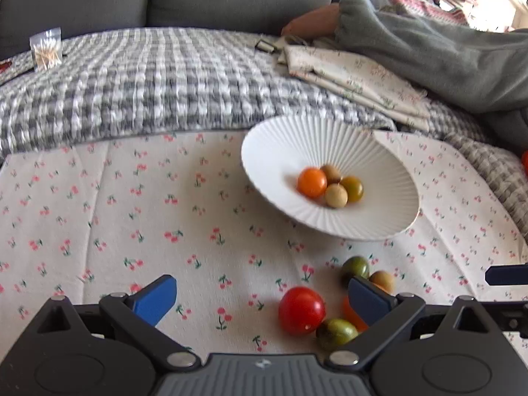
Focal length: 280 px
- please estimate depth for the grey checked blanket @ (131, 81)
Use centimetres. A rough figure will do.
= 34
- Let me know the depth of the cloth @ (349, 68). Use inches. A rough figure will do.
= 21
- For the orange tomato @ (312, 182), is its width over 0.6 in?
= Yes.
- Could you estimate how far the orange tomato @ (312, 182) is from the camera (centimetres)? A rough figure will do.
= 30
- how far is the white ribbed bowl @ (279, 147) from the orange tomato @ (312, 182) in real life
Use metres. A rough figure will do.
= 0.07
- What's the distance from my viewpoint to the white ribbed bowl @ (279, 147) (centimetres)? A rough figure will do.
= 33
